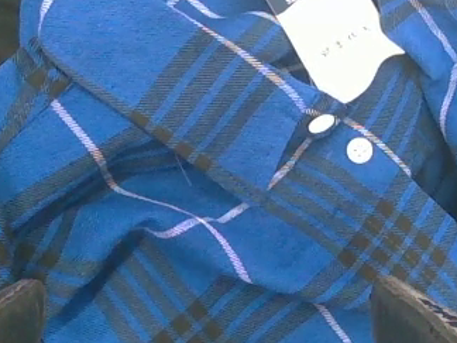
For the part of the shirt @ (x=137, y=165) to be deleted by the crop, which half of the frame should be trimmed off, left or right? -> left
Would lifting the shirt @ (x=137, y=165) straight up in the picture leave it on the right side of the image? -> no
